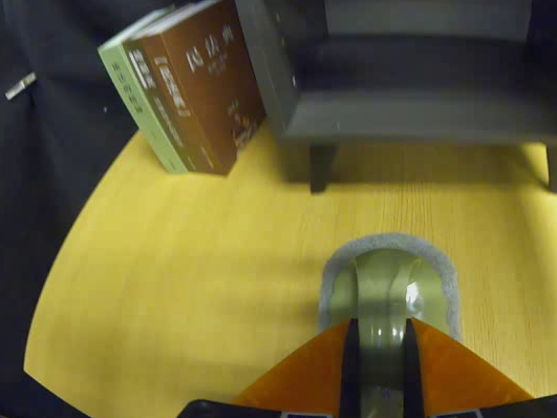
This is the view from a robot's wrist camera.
- Report the point-to-point distance between the grey cabinet at column 426, row 109 and the olive-green cup at column 389, row 288. Answer in cm. Digits only.
= 25.6
- Find the depth of the yellow wooden table at column 195, row 288. Answer in cm. Digits only.
= 39.2
- Please determine how far apart the surface at column 433, row 117 and the yellow wooden table at column 195, row 288 are. Answer in cm. Digits only.
= 34.1
- What's the distance from my viewpoint to the grey cabinet at column 426, row 109? Answer in cm. Digits only.
= 31.4
- Is the olive-green cup at column 389, row 288 less than 22 cm away from where the picture was taken? (yes/no)
= yes
- What is the distance between the camera and the surface at column 340, row 106? Answer in cm. Digits only.
= 35.0
- which of the surface at column 484, row 163 and the surface at column 556, row 168 does the camera see from farther away
= surface at column 484, row 163
- Find which of the surface at column 478, row 297 and the surface at column 211, row 238 lies farther from the camera.
= surface at column 211, row 238
